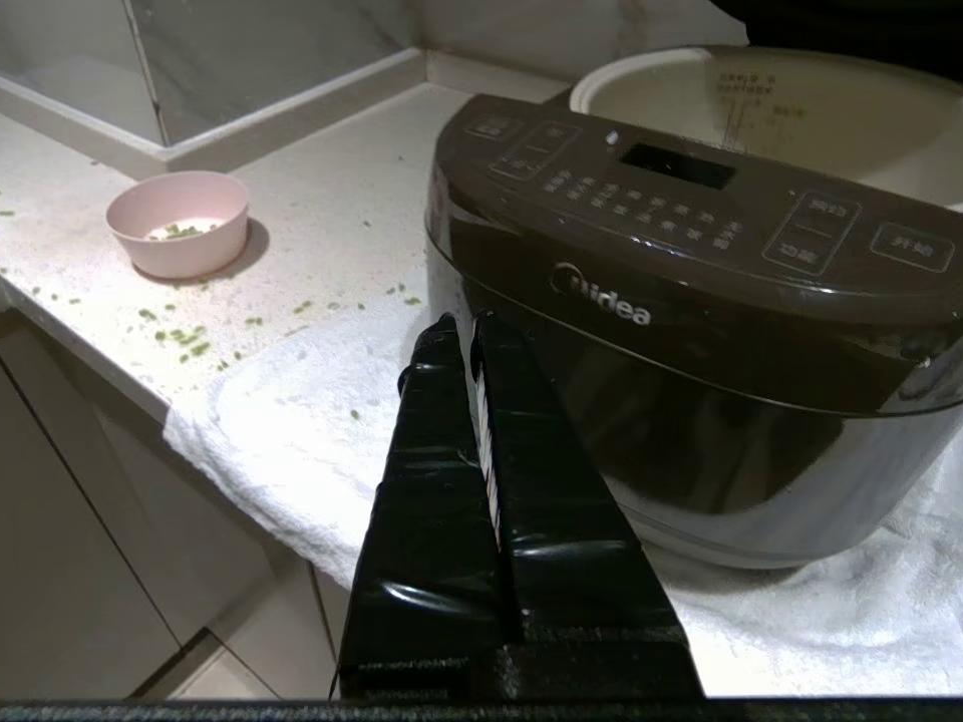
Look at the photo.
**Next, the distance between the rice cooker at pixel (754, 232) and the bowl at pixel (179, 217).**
roughly 51.5 cm

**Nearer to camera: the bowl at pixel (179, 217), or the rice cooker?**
the rice cooker

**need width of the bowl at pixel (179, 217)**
roughly 12.1 cm

